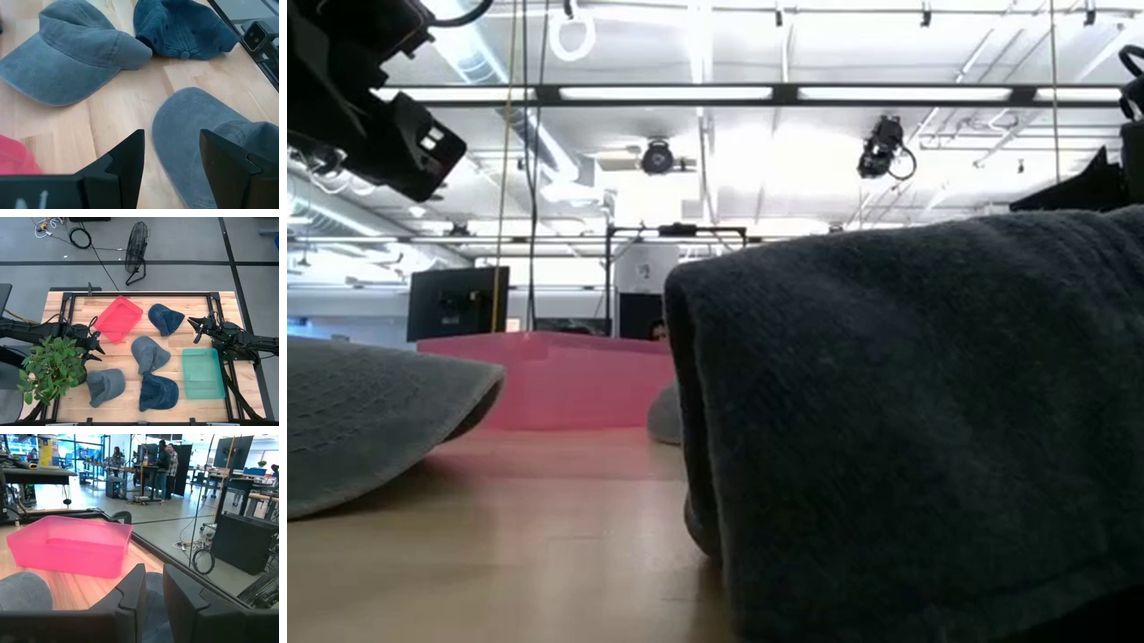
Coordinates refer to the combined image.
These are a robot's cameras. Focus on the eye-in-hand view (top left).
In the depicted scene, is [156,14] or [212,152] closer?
[212,152]

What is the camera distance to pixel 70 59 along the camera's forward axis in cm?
27.8

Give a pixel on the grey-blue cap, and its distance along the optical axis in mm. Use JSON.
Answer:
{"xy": [73, 52], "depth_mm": 277}

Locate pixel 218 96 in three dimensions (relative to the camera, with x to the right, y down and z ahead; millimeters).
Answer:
(140, -15, 320)

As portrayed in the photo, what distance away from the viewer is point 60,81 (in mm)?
270

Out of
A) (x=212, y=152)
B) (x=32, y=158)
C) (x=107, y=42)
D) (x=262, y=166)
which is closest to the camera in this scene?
(x=262, y=166)

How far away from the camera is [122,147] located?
81 mm

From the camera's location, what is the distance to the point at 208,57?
0.362 metres

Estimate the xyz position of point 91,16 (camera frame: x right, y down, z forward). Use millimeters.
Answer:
(-86, -160, 350)

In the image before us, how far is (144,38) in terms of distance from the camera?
12.09 inches

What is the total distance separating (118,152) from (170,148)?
177mm

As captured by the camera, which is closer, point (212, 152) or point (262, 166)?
point (262, 166)

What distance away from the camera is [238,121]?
232mm

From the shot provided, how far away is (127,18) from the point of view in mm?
406

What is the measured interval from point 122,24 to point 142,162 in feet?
1.165

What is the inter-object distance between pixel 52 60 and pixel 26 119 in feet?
0.287

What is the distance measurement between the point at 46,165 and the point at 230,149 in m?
0.230

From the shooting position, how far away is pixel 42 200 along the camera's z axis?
37 millimetres
